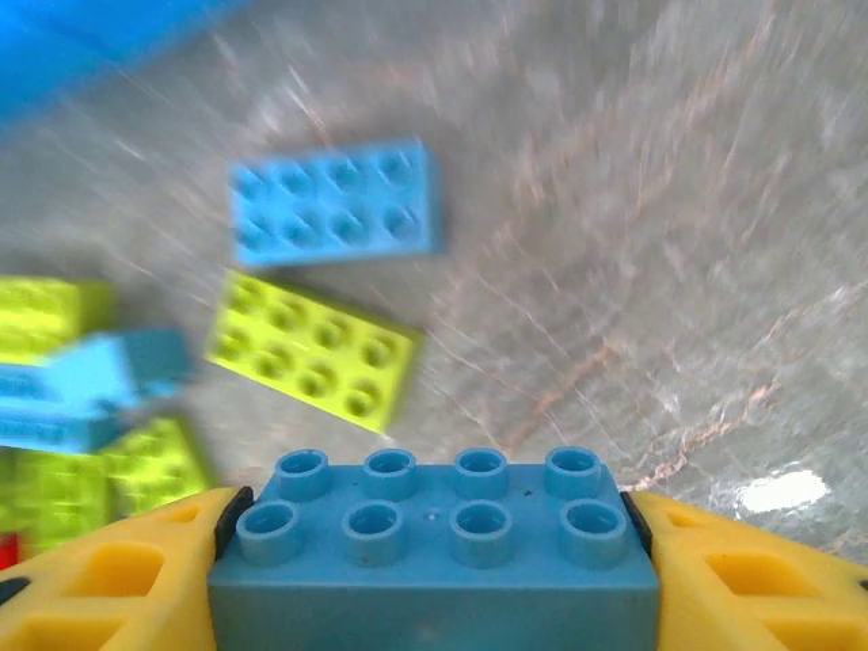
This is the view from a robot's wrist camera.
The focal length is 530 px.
Q: Current distance from fingertips to the light blue brick near x=434, y=570?
A: roughly 2.9 centimeters
